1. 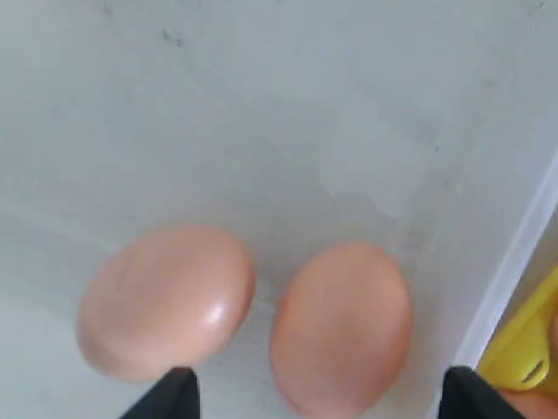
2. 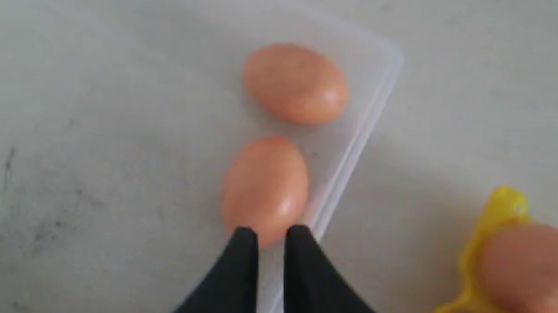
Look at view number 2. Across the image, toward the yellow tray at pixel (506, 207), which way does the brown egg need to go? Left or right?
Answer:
Right
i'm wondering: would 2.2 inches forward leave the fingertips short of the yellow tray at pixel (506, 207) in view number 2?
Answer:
Yes
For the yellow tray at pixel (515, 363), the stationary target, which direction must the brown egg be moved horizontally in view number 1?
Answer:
Right
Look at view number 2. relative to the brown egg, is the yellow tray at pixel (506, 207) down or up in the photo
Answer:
Down
